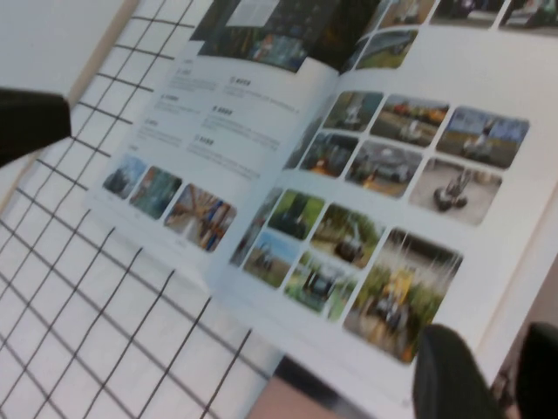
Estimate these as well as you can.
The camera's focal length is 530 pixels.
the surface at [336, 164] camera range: 33.1 centimetres
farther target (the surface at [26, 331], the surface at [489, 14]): the surface at [26, 331]
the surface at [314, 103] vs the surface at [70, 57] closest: the surface at [314, 103]
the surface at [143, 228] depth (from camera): 44.6 centimetres
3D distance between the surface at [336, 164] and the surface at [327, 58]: 14.2 centimetres
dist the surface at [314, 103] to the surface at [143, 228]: 17.6 centimetres
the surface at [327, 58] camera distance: 43.4 centimetres
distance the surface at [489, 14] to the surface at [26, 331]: 45.6 centimetres
